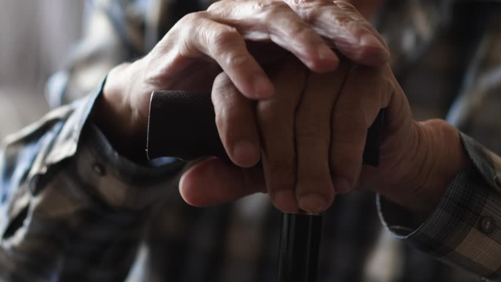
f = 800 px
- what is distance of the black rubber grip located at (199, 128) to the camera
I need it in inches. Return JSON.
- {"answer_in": 15.1}
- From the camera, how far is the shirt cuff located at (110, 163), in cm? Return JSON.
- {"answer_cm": 51.2}
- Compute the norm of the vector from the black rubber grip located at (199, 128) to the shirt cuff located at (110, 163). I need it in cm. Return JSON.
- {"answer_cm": 14.6}
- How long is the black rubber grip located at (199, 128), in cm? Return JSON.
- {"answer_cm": 11.1}
